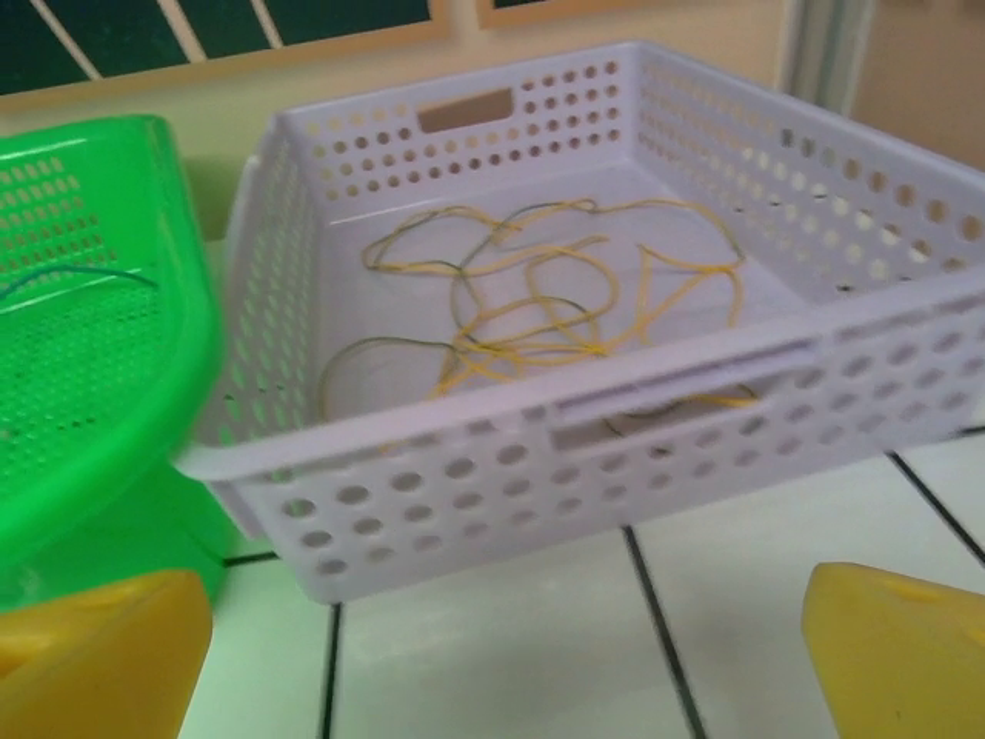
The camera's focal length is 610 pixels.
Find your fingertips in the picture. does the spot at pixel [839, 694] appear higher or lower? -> In the picture, the spot at pixel [839, 694] appears lower than the fingertips.
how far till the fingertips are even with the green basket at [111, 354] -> 9.4 inches more.
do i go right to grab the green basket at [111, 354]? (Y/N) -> N.
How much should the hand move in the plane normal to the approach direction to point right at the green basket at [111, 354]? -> Move 8.5 inches to the left and 2.7 inches down.
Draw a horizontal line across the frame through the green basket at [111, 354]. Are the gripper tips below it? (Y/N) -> Y.
